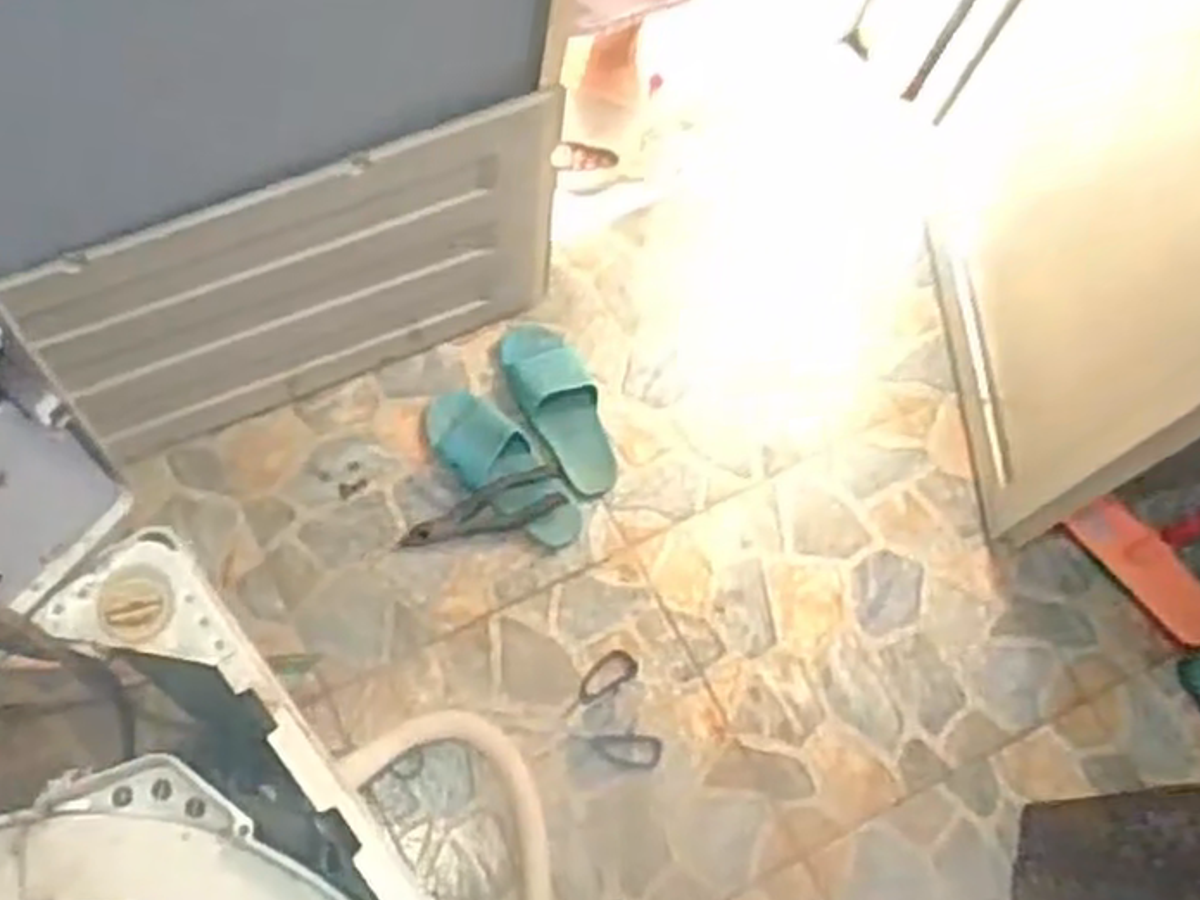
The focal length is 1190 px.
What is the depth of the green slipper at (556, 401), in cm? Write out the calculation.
Edge pixels: (513, 327), (610, 489)
Physical size across the view ≈ 23.1 cm
Size in pixels = sqrt((610 - 513)^2 + (489 - 327)^2) = 189 px
Distance = focal length * physical size / size in pixels = 1190 * 23.1 / 189 = 145.4 cm
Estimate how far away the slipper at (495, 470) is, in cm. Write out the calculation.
Edge pixels: (413, 526), (582, 525)
Physical size across the view ≈ 20.1 cm
Size in pixels = sqrt((582 - 413)^2 + (526 - 525)^2) = 169 px
Distance = focal length * physical size / size in pixels = 1190 * 20.1 / 169 = 141.5 cm
